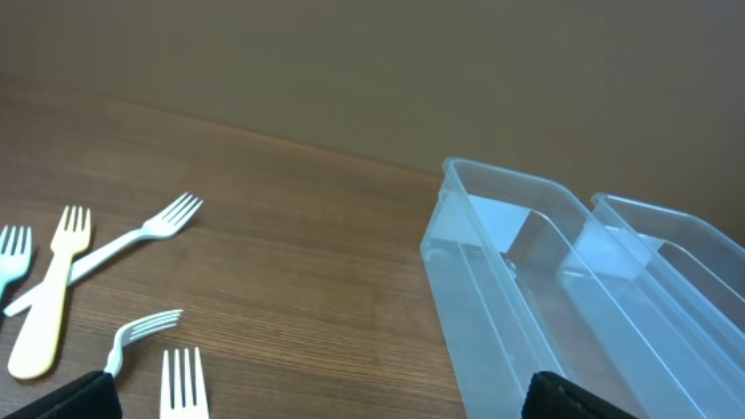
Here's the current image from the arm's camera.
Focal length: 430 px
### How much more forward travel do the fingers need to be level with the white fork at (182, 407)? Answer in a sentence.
In the pointing direction, the distance still to close between the jaws and the white fork at (182, 407) is 0.11 metres.

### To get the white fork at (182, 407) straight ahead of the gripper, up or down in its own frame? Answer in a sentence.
In gripper coordinates, pointing straight at the white fork at (182, 407) requires the gripper to move down.

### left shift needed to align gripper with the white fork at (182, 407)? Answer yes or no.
Yes.

